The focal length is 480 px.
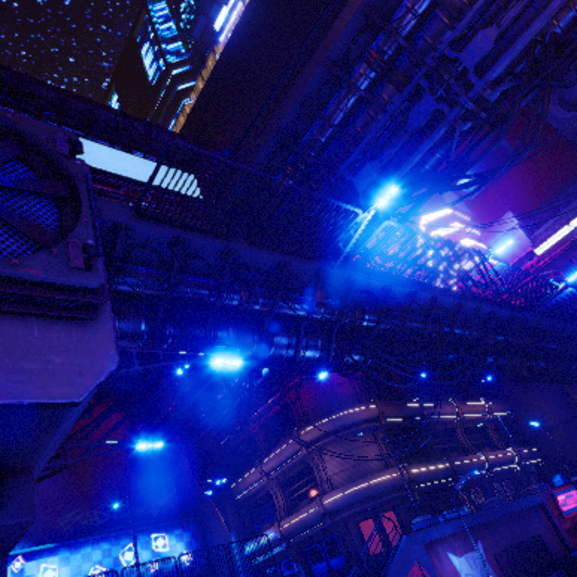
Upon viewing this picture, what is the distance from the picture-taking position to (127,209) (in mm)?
11642

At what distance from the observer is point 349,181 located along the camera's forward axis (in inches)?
704

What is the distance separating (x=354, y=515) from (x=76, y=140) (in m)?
27.3

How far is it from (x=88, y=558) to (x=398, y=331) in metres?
19.3

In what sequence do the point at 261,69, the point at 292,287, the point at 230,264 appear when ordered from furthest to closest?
the point at 261,69 > the point at 292,287 > the point at 230,264

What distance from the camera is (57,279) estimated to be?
24.2 ft

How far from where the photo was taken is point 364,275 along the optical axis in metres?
16.8

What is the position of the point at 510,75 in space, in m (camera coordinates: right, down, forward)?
(6.50, -6.18, 14.36)

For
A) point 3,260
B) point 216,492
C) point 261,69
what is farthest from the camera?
point 261,69

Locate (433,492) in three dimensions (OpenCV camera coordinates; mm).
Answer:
(9908, 14049, 31807)

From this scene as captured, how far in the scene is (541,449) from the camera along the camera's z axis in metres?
42.3

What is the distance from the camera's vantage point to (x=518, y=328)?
24.8m

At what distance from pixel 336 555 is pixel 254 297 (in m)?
23.2

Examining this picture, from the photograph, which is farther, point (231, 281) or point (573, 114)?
point (573, 114)

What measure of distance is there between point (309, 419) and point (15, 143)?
2745cm

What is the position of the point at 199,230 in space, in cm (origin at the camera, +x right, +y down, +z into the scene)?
(-235, -149, 1268)

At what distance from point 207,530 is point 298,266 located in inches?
798

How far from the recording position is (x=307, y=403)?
33.5m

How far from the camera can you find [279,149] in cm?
1939

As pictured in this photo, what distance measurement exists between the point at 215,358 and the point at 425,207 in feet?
167

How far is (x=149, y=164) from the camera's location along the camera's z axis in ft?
155

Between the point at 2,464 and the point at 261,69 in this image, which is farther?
the point at 261,69
